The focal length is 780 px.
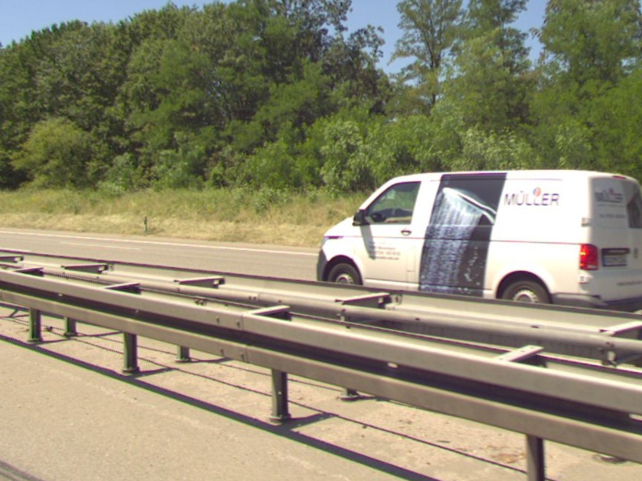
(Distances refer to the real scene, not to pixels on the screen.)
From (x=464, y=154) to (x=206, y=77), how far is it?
41.1 meters

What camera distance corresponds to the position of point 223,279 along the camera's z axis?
52.0 feet

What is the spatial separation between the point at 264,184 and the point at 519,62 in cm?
1667

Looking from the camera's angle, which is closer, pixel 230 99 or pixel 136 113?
pixel 230 99

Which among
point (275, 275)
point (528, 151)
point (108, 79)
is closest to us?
point (275, 275)

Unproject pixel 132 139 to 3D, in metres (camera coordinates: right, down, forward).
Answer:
(-16.56, -8.78, 71.00)

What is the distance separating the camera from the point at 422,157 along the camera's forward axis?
3463 centimetres

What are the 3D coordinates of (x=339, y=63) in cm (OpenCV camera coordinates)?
(156, -1501, 6716)

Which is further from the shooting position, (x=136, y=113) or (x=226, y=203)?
(x=136, y=113)

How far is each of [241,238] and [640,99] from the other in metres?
18.8

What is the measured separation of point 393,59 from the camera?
1992 inches

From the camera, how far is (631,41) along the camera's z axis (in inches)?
1619

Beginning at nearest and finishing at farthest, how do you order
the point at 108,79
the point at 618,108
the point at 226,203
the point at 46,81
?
the point at 618,108
the point at 226,203
the point at 108,79
the point at 46,81

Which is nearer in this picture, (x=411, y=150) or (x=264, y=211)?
(x=411, y=150)

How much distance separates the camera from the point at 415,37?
164 ft

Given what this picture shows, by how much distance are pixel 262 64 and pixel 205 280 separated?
2003 inches

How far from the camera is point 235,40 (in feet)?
198

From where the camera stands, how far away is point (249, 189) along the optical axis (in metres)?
47.7

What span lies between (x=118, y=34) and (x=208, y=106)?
786 inches

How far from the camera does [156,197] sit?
162 ft

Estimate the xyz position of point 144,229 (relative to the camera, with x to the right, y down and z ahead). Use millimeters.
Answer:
(-9320, -602, 43055)

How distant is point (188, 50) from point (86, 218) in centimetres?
1733

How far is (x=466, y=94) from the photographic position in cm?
3846
